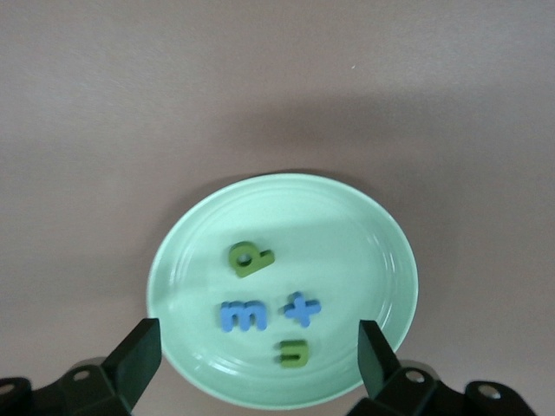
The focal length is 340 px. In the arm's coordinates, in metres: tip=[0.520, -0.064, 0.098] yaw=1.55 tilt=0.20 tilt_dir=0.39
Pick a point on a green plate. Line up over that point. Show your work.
Green plate: at (342, 251)
Going straight down, the gripper lands at: (256, 260)
Gap right in the image ≈ 0.068 m
Gap up in the image ≈ 0.000 m
Image right, in the arm's axes = (cos(yaw), sin(yaw)) = (cos(1.55), sin(1.55)) = (0.021, 1.000)
Image up, in the arm's axes = (-sin(yaw), cos(yaw)) = (-1.000, 0.021)
Move = gap right × image right + gap up × image up = 0.068 × (0.021, 1.000) + 0.000 × (-1.000, 0.021) = (0.001, 0.068) m
Target = tip + move = (0.520, -0.064) + (0.001, 0.068) = (0.521, 0.004) m
Distance to move = √(0.001² + 0.068²) = 0.068 m
Lined up before moving (within 0.02 m)? 0.068 ≥ 0.02, so no
